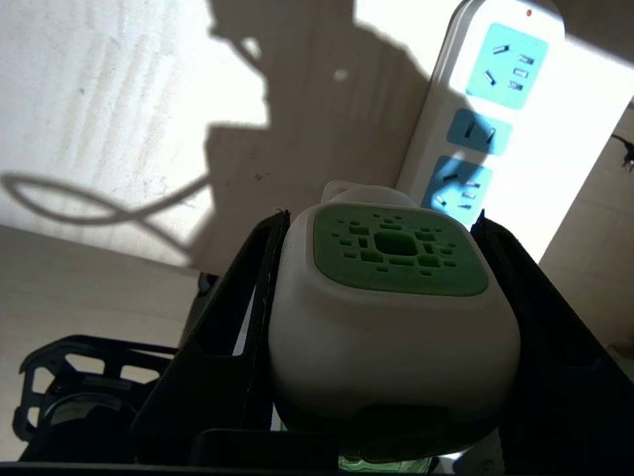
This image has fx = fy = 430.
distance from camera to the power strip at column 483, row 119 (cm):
24
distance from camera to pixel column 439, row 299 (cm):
7
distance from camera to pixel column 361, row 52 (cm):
24
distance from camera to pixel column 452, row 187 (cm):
26
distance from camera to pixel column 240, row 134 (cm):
26
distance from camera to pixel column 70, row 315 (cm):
108
